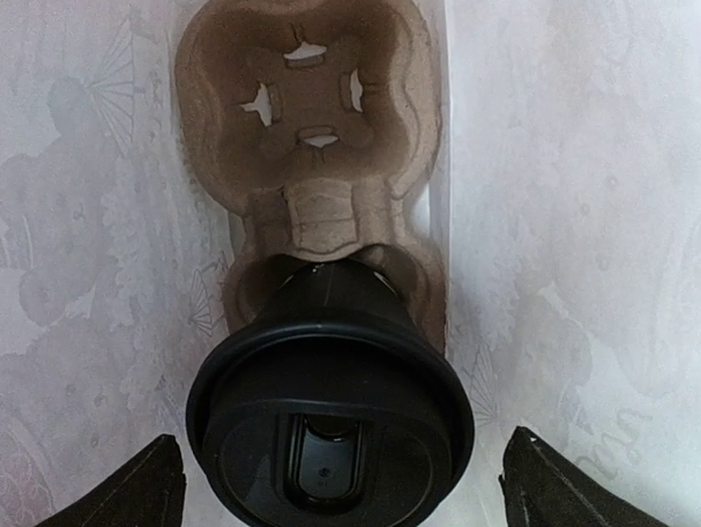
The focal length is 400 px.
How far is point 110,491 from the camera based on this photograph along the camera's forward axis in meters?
0.062

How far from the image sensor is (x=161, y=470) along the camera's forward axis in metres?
0.080

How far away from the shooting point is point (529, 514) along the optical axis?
7.9 cm

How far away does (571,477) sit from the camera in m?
0.067

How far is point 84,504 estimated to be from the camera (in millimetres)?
56

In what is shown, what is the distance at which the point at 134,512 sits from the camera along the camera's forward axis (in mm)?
66

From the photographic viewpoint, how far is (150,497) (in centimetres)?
7.4
